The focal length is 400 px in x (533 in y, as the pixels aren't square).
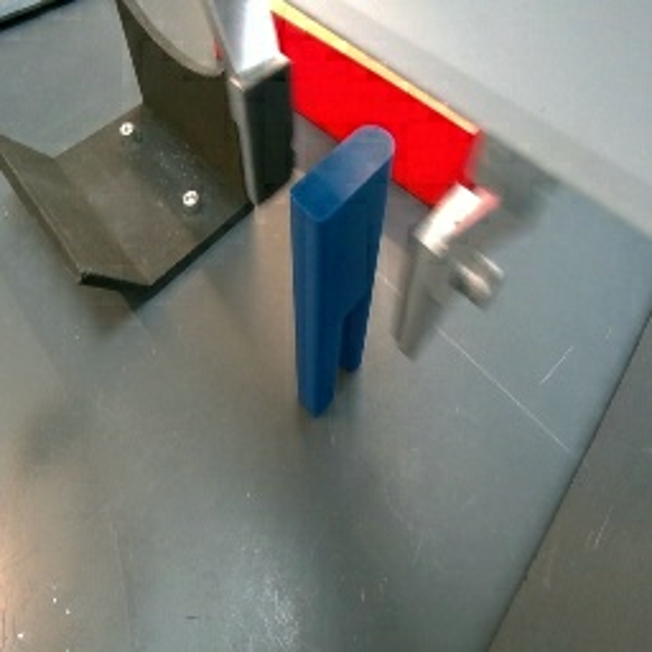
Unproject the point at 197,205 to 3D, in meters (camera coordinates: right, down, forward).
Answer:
(-0.075, -0.056, 0.246)

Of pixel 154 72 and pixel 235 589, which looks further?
pixel 154 72

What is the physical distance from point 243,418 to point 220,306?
0.055 metres

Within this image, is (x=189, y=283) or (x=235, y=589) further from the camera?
(x=189, y=283)

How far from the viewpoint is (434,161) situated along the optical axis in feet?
0.798

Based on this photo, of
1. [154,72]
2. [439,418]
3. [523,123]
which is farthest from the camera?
[154,72]

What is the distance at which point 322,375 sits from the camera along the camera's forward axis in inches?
6.85

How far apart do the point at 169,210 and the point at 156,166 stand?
35 mm

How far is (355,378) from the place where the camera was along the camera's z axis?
207mm

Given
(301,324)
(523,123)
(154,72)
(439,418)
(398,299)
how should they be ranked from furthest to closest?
1. (154,72)
2. (398,299)
3. (439,418)
4. (301,324)
5. (523,123)

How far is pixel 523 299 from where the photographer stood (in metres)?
0.231

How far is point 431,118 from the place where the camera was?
9.06 inches

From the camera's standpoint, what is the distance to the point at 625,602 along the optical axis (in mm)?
134

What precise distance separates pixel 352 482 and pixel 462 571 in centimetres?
5.4

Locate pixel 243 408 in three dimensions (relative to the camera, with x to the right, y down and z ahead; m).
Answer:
(-0.038, 0.031, 0.199)

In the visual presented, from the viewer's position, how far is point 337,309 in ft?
0.494

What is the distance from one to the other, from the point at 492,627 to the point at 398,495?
52mm

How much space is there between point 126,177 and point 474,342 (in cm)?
23.2

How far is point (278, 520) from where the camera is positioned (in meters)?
0.176

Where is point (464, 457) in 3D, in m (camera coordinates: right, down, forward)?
(0.070, 0.047, 0.189)

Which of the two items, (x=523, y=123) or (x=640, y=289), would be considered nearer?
(x=523, y=123)

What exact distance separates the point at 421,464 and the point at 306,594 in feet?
0.223

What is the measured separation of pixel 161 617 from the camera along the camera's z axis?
0.159 m
